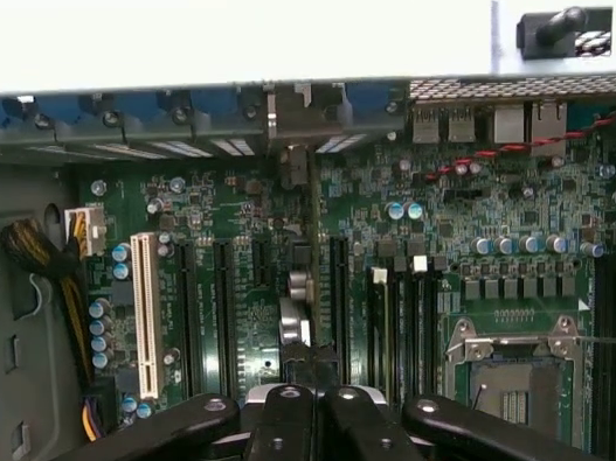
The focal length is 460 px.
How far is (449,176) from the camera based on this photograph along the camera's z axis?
247 millimetres

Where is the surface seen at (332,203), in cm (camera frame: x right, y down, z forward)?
(1.3, -1.4, 24.7)

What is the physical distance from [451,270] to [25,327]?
21.1 cm

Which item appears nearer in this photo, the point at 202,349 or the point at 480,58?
the point at 480,58

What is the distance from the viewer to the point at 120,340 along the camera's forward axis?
24.6 centimetres

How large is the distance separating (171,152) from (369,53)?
0.122 meters

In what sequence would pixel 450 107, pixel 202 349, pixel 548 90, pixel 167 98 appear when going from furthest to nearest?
pixel 202 349 > pixel 450 107 > pixel 548 90 > pixel 167 98

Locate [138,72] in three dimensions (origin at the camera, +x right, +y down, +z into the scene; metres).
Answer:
(-0.034, -0.032, 0.090)

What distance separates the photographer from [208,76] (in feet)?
0.298

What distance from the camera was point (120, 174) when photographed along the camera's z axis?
239 millimetres

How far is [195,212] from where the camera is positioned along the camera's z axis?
242 mm

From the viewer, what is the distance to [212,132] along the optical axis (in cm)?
13.3

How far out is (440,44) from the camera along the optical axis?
0.093 m

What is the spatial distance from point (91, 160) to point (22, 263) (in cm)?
6.6

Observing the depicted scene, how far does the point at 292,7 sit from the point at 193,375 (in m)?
0.209

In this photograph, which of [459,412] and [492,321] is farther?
[492,321]

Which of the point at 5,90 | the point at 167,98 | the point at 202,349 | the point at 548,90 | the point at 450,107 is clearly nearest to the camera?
the point at 5,90

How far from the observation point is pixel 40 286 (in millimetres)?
197

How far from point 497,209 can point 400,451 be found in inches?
7.64

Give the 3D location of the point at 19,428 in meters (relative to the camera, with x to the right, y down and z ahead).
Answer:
(-0.123, 0.085, 0.190)

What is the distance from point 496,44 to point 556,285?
7.82 inches

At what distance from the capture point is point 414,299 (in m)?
0.250

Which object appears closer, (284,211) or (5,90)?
(5,90)
